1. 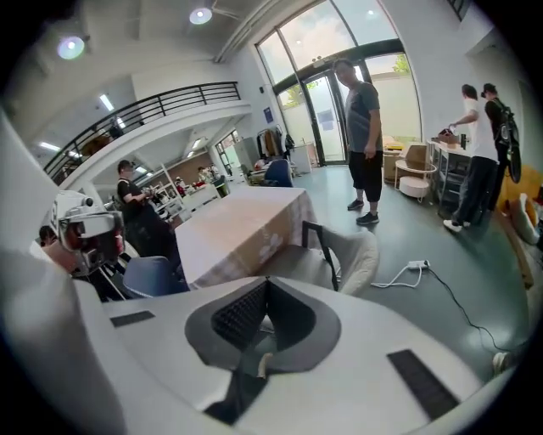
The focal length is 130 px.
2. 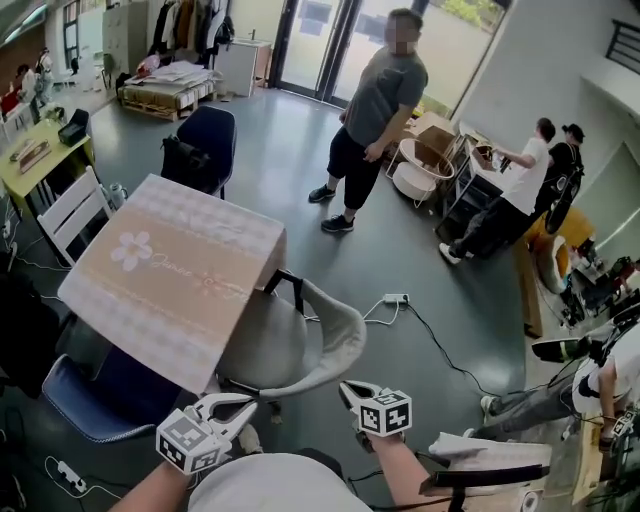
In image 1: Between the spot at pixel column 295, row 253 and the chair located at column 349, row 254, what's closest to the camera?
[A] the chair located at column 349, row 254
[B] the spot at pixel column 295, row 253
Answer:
[A] the chair located at column 349, row 254
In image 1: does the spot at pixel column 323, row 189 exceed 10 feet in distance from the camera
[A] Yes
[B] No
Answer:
[B] No
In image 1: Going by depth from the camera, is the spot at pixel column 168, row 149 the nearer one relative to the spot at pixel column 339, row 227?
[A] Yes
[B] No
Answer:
[B] No
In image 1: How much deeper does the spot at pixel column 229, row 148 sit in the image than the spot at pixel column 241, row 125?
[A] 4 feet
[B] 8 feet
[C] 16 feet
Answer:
[A] 4 feet
